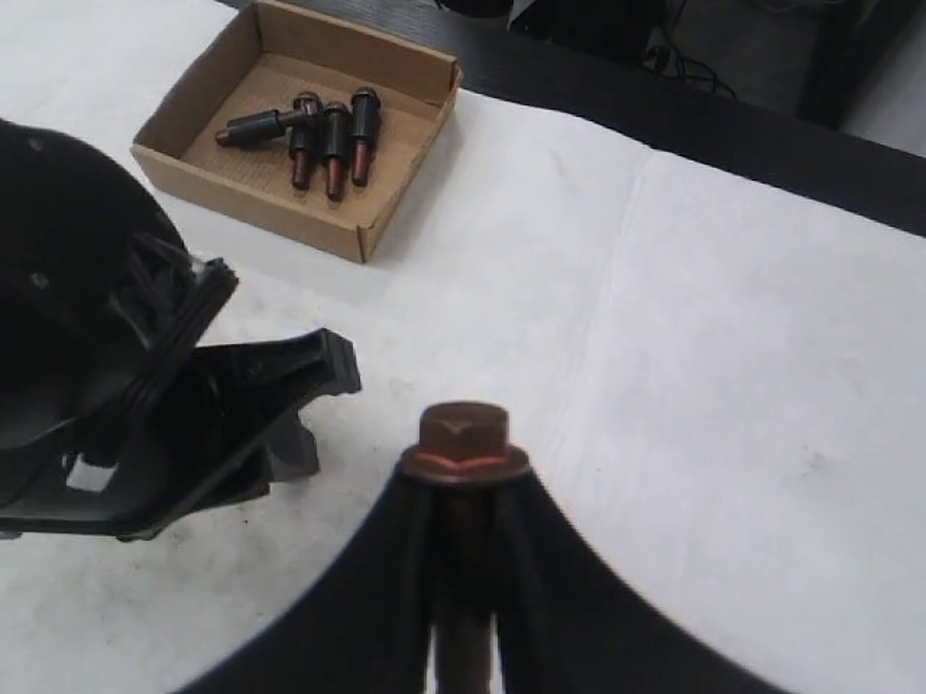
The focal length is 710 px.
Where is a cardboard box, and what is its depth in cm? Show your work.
Position in the image: (253, 206)
Endpoints: (181, 76), (420, 165)
Apparent size = √((420 − 181)² + (165 − 76)²) = 255 px
True size ≈ 16.7 cm
Depth = focal length × true size / apparent size = 710 × 16.7 / 255 = 46.5 cm
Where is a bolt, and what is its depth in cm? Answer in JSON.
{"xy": [465, 434], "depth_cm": 11.1}
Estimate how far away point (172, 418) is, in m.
0.238
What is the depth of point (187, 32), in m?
0.533
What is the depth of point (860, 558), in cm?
37.6
